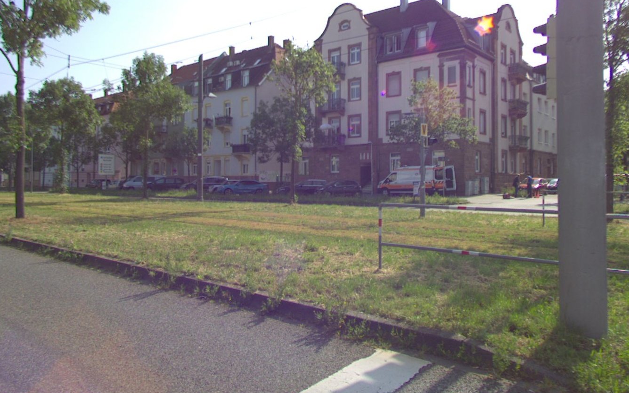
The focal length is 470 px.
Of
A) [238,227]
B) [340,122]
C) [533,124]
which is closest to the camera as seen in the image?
[238,227]

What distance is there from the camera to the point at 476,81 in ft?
130

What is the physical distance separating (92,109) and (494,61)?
114ft

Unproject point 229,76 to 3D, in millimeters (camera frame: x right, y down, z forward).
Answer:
(-10525, -14387, 57051)

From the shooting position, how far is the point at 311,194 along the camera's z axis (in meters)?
32.6

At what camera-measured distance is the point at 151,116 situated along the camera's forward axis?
28.2 meters

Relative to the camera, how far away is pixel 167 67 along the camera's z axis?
30.8 m

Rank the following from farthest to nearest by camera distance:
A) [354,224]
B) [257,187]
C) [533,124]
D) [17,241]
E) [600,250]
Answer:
1. [533,124]
2. [257,187]
3. [354,224]
4. [17,241]
5. [600,250]

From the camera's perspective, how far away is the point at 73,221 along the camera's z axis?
13.9m

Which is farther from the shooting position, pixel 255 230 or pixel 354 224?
pixel 354 224

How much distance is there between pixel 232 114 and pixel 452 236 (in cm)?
4881

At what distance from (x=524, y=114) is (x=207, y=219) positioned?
40.9 meters

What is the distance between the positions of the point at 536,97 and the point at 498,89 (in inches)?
457

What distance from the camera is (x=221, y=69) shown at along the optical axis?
2515 inches

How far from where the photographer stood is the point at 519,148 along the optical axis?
4490cm

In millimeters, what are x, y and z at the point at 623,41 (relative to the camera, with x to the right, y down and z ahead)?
(9015, -4401, 13551)

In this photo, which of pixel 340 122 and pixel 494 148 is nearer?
pixel 494 148

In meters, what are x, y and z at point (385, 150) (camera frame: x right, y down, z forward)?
(6.46, -4.04, 42.46)

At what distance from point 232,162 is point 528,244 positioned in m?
49.7

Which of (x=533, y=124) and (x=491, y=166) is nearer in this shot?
(x=491, y=166)

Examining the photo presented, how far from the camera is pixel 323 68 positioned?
2198 centimetres

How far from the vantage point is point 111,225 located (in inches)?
486

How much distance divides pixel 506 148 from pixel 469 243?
1523 inches
